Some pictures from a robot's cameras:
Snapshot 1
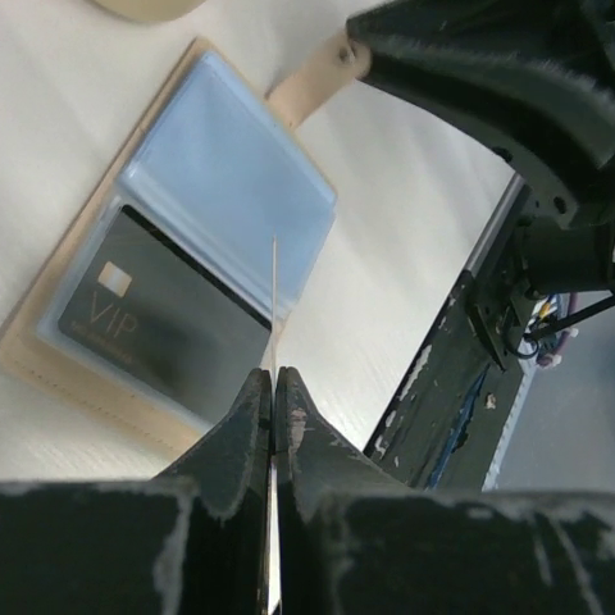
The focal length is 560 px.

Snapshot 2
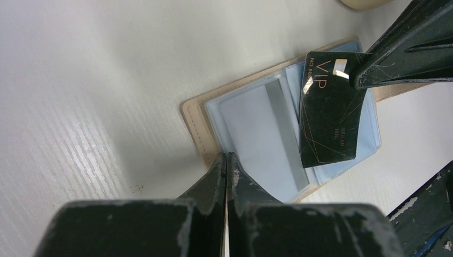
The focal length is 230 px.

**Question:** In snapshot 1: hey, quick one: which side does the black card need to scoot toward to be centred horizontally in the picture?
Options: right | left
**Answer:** right

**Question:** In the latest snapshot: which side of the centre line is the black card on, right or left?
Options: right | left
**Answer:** right

